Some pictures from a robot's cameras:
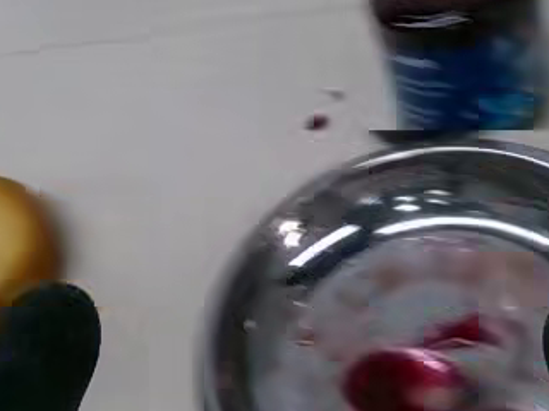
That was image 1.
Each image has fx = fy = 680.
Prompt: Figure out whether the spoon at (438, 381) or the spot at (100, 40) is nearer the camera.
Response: The spoon at (438, 381)

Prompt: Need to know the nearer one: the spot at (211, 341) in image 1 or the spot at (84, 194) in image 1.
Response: The spot at (211, 341) in image 1

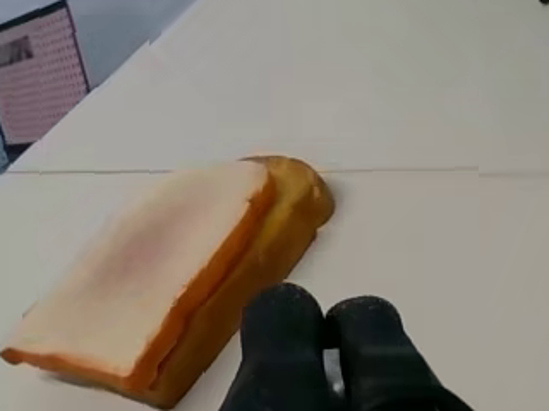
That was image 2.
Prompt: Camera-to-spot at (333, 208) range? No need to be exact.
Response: 31 cm

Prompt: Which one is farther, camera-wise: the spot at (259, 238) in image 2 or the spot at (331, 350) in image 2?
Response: The spot at (259, 238) in image 2

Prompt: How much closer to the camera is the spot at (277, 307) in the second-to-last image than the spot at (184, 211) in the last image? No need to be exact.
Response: 8 cm

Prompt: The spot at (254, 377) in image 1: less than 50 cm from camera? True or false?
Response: True

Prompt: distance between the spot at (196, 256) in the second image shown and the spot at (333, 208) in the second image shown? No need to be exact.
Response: 7 cm

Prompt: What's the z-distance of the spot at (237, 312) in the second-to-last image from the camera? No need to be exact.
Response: 24 cm

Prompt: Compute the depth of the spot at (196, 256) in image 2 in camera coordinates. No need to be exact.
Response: 28 cm

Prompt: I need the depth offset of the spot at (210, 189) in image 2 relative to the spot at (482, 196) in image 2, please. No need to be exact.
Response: 5 cm

